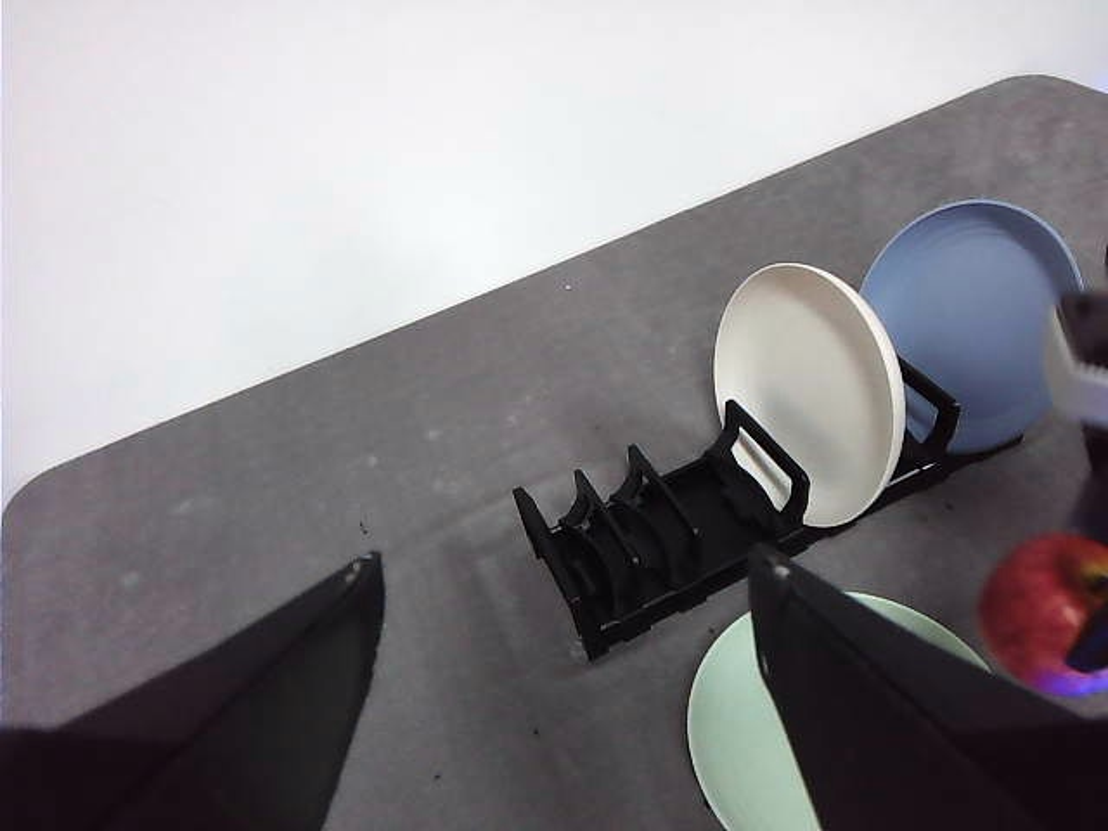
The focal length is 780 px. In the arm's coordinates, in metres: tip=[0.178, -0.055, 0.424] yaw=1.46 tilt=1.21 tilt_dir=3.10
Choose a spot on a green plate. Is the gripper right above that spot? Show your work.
Green plate: at (762, 729)
Going straight down, the gripper lands: below the image
Error right in the image ≈ 0.058 m
Error up in the image ≈ 0.172 m
Image right, in the arm's axes = (cos(yaw), sin(yaw)) = (cos(1.46), sin(1.46)) = (0.111, 0.994)
Image up, in the arm's axes = (-sin(yaw), cos(yaw)) = (-0.994, 0.111)
Move = error right × image right + error up × image up = 0.058 × (0.111, 0.994) + 0.172 × (-0.994, 0.111) = (-0.165, 0.077) m
Goal = tip + move = (0.178, -0.055) + (-0.165, 0.077) = (0.013, 0.022) m
Distance to move = √((-0.165)² + 0.077²) = 0.182 m
Lined up (within 0.02 m)? 0.182 ≥ 0.02, so no
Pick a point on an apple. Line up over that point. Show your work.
Apple: at (1044, 610)
Going straight down, the gripper lands: below the image
Error right in the image ≈ 0.176 m
Error up in the image ≈ 0.124 m
Image right, in the arm's axes = (cos(yaw), sin(yaw)) = (cos(1.46), sin(1.46)) = (0.111, 0.994)
Image up, in the arm's axes = (-sin(yaw), cos(yaw)) = (-0.994, 0.111)
Move = error right × image right + error up × image up = 0.176 × (0.111, 0.994) + 0.124 × (-0.994, 0.111) = (-0.104, 0.189) m
Goal = tip + move = (0.178, -0.055) + (-0.104, 0.189) = (0.074, 0.134) m
Distance to move = √((-0.104)² + 0.189²) = 0.216 m
Already lined up (within 0.02 m)? 0.216 ≥ 0.02, so no
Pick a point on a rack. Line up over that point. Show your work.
Rack: at (693, 528)
Going straight down, the gripper lands: below the image
Error right in the image ≈ 0.032 m
Error up in the image ≈ 0.284 m
Image right, in the arm's axes = (cos(yaw), sin(yaw)) = (cos(1.46), sin(1.46)) = (0.111, 0.994)
Image up, in the arm's axes = (-sin(yaw), cos(yaw)) = (-0.994, 0.111)
Move = error right × image right + error up × image up = 0.032 × (0.111, 0.994) + 0.284 × (-0.994, 0.111) = (-0.279, 0.063) m
Goal = tip + move = (0.178, -0.055) + (-0.279, 0.063) = (-0.101, 0.008) m
Distance to move = √((-0.279)² + 0.063²) = 0.286 m
Already lined up (within 0.02 m)? 0.286 ≥ 0.02, so no
